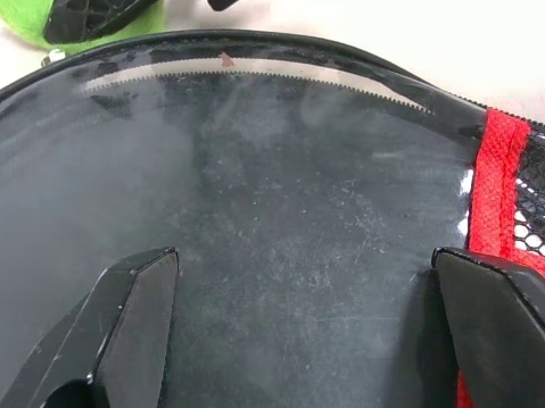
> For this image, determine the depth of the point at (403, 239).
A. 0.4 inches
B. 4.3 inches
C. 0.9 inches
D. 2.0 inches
B
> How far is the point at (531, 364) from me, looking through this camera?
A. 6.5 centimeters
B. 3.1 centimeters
A
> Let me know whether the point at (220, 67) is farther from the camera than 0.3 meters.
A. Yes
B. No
B
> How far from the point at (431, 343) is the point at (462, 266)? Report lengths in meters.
0.019 meters
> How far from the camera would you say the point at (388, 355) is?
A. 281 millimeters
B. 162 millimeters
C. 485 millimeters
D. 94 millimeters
D
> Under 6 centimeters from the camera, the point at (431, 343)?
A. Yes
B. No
B
